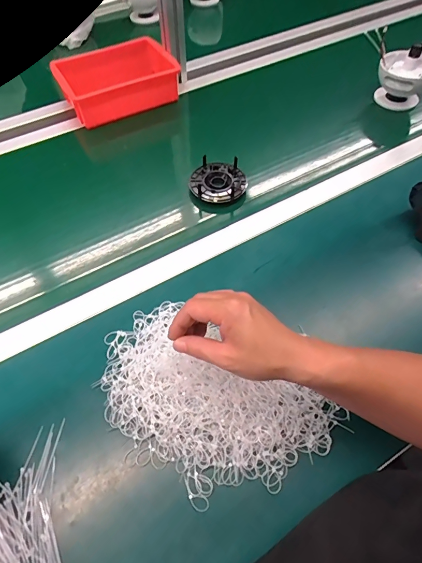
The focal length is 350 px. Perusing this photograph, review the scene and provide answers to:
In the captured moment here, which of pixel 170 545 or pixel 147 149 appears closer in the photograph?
pixel 170 545

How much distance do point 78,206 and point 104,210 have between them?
72mm

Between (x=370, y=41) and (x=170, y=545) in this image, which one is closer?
(x=170, y=545)

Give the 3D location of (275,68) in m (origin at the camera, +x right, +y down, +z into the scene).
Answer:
(0.174, -0.577, 0.953)

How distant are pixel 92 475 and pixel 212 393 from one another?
0.16m

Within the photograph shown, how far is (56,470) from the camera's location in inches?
15.71

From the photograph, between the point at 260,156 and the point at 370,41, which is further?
the point at 260,156

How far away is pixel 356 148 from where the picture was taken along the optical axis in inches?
27.80

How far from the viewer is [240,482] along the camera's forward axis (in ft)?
1.28

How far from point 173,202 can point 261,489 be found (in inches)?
33.69

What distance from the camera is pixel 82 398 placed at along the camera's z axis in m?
0.43

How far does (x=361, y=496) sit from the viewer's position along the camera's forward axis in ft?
1.11

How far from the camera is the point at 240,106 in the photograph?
1.11 metres

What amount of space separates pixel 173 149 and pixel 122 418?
0.73 metres

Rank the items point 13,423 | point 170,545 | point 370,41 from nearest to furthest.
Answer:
point 170,545 → point 13,423 → point 370,41

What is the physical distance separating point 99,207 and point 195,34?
625 mm

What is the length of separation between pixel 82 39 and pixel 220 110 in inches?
18.06

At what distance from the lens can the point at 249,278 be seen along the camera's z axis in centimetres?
54.0

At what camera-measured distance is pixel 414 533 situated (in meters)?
0.25

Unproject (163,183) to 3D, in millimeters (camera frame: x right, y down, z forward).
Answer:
(-139, -288, 1030)

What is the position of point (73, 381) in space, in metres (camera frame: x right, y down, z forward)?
(-0.175, 0.127, 0.447)

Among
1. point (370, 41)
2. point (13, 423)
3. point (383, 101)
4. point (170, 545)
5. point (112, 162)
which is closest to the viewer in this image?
point (170, 545)

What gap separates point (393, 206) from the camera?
665 millimetres
